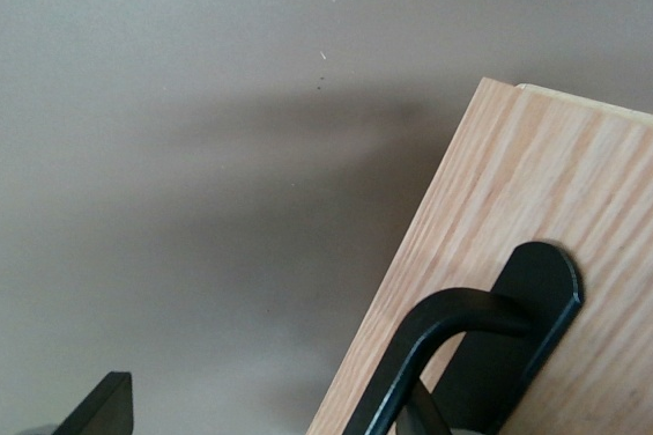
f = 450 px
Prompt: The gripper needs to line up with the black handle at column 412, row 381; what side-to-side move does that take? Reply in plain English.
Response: Roughly 0.046 meters to the right for the black handle at column 412, row 381.

